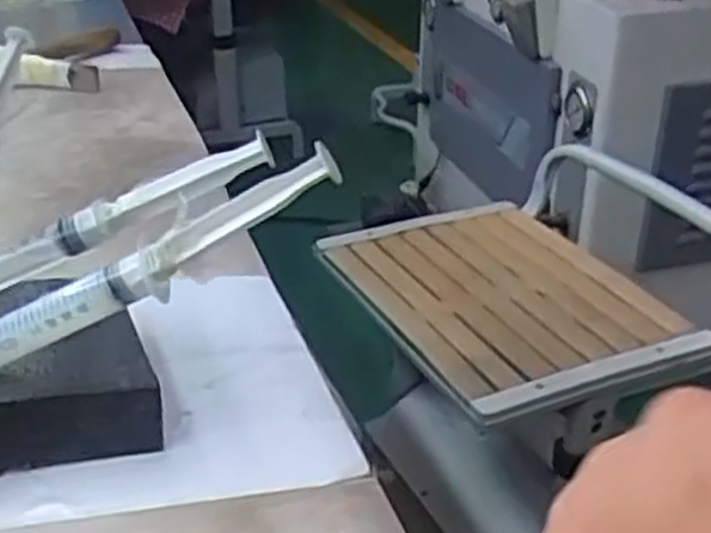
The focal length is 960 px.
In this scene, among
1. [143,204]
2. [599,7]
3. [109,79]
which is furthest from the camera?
[599,7]

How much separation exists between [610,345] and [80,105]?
0.581 m

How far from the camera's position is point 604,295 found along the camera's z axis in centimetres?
106.1

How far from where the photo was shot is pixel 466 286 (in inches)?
41.41

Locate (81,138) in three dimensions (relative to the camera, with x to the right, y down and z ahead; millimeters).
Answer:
(-194, -91, 680)

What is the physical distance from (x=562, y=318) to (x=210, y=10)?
67.84 inches

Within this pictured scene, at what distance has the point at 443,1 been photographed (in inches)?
74.18

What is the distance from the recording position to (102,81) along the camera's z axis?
0.784 m

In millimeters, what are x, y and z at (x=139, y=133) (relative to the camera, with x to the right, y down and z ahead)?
(-157, -96, 695)

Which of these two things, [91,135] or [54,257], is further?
[91,135]

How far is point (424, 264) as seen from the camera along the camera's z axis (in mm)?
1088

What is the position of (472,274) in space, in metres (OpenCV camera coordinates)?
(0.130, 0.009, 1.071)

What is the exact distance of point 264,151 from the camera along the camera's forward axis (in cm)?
39.0

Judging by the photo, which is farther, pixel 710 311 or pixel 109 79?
pixel 710 311

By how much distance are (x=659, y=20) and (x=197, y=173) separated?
3.754ft

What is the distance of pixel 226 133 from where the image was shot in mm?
2570

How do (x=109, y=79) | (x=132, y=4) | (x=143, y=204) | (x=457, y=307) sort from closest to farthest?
(x=143, y=204) → (x=109, y=79) → (x=457, y=307) → (x=132, y=4)

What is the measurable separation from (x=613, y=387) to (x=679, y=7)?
0.727 metres

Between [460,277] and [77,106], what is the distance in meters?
0.484

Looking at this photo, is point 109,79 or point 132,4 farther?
point 132,4

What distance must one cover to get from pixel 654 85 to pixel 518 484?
682 mm

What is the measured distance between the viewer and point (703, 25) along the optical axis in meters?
1.416

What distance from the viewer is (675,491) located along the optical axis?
0.166 m
